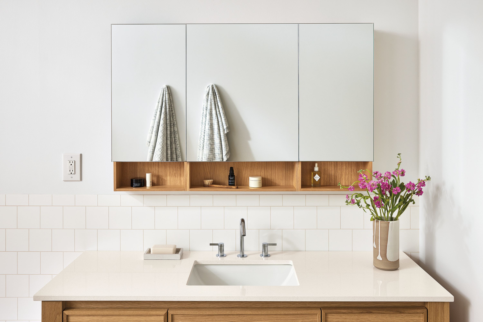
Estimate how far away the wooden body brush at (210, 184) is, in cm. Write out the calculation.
Edges: (203, 184), (238, 186)
True span parallel to the image plane ≈ 19.6 cm
Apparent span = √((238 - 203)² + (186 - 184)²) = 35 px
Focal length ≈ 320 px
Distance from the camera = focal length × true span / apparent span = 320 × 19.6 / 35 = 179.2 cm
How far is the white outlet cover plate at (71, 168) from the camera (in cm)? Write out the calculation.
Edges: (71, 153), (71, 181)
True span parallel to the image plane ≈ 16.1 cm
Apparent span = 181 - 153 = 28 px
Distance from the camera = focal length × true span / apparent span = 320 × 16.1 / 28 = 184.0 cm
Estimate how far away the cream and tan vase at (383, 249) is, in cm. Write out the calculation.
Edges: (385, 220), (385, 270)
True span parallel to the image plane ≈ 24.3 cm
Apparent span = 270 - 220 = 50 px
Distance from the camera = focal length × true span / apparent span = 320 × 24.3 / 50 = 155.5 cm
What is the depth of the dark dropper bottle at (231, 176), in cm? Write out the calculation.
Edges: (231, 166), (231, 185)
True span parallel to the image plane ≈ 10.8 cm
Apparent span = 185 - 166 = 19 px
Distance from the camera = focal length × true span / apparent span = 320 × 10.8 / 19 = 181.9 cm
